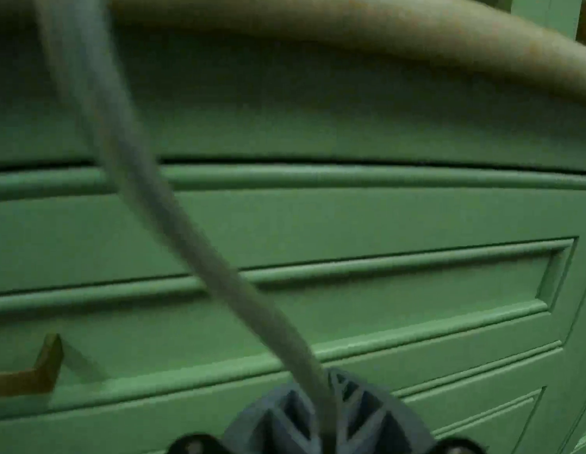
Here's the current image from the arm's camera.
- estimated 3D distance, point x=134, y=388 to point x=157, y=405 (inches): 0.5
- extra camera distance point x=402, y=397 compared to point x=102, y=324 (inches): 2.6
- distance from camera to point x=319, y=400 (inches): 3.5
